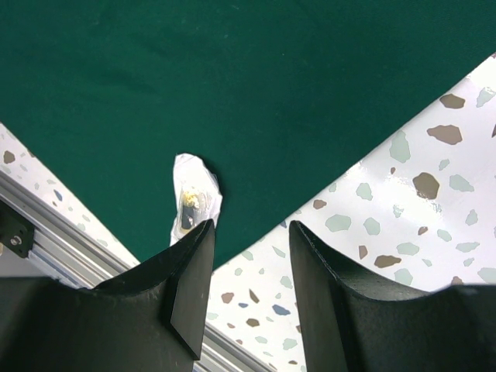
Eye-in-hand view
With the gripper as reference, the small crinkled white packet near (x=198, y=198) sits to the left.
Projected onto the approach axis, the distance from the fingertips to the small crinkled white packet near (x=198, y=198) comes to 91 millimeters.
